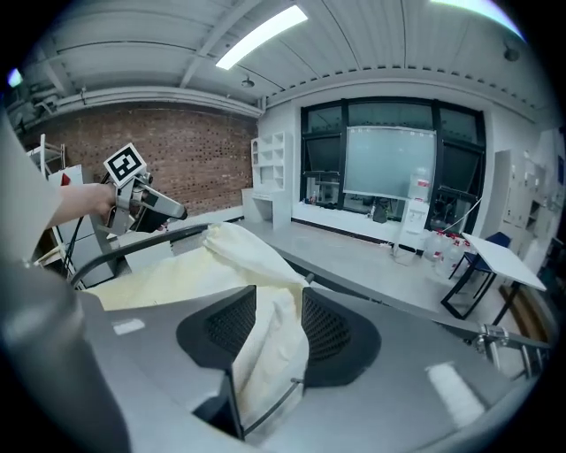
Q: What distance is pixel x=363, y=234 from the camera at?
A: 2.12 m
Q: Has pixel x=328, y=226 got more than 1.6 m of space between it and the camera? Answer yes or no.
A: yes
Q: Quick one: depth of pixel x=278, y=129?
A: 2.66 m
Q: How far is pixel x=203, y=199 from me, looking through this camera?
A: 2.46 m
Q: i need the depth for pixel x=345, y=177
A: 2.40 m
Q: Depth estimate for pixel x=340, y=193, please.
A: 2.52 m
